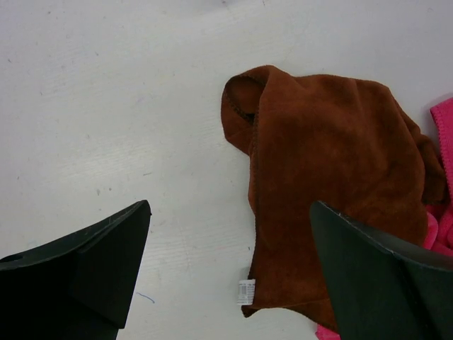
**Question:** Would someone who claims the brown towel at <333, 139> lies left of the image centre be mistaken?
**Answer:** Yes.

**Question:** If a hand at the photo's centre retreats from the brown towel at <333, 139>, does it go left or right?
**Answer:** Left.

